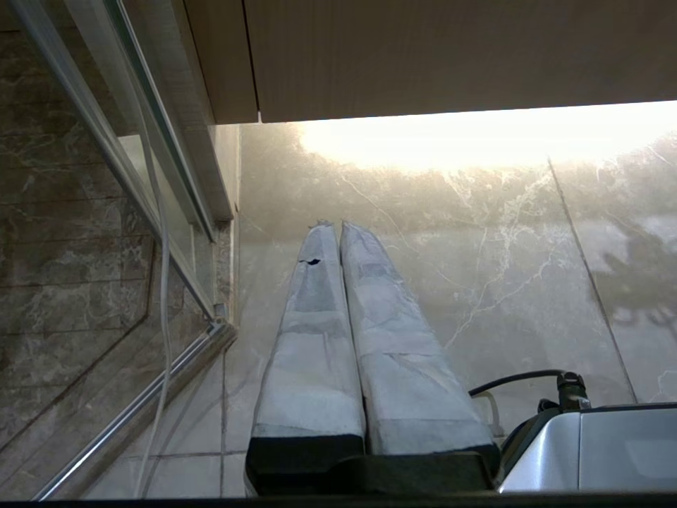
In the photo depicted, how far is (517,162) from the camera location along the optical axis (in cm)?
82.5

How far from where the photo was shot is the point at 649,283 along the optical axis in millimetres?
738

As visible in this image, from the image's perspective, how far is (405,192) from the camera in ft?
2.529

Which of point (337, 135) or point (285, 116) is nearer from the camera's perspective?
point (285, 116)

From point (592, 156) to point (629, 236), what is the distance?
0.522ft

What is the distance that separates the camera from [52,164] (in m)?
0.677

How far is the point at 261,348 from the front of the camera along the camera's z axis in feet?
2.027

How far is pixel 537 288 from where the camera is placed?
2.349ft

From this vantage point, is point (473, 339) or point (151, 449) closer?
point (151, 449)

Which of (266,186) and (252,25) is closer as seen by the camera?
(252,25)

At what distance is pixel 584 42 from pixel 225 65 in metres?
0.393

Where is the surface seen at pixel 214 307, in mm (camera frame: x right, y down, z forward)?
(-167, 70, 590)

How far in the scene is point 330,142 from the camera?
800 millimetres

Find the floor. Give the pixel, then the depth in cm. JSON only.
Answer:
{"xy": [481, 267], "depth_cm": 72.3}

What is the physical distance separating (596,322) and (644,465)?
332 mm

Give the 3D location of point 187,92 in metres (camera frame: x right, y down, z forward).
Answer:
(-0.154, -0.161, 0.448)

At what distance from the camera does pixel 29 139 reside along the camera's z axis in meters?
0.693

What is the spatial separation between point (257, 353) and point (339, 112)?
330 millimetres
